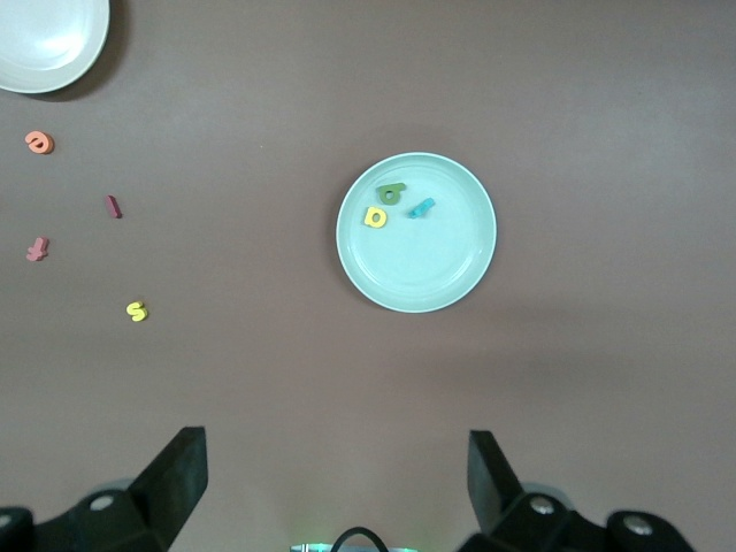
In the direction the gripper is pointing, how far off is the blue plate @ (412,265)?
Approximately 41.9 centimeters.
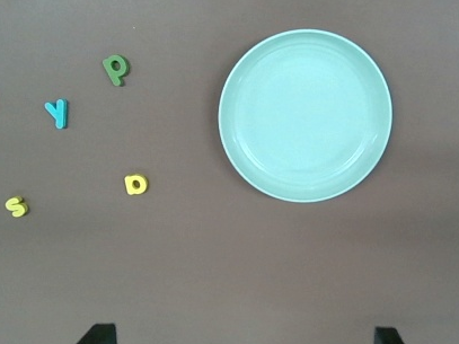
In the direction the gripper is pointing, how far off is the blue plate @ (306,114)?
Approximately 36.6 centimeters.
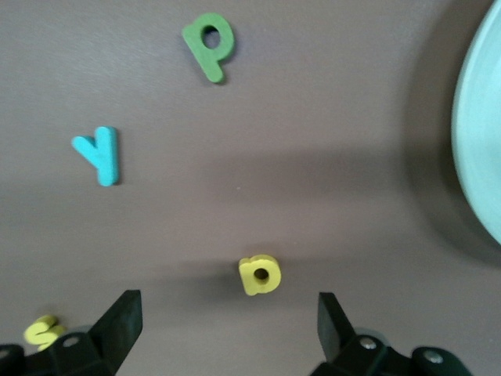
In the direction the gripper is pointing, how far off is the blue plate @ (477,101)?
Approximately 0.7 centimeters.
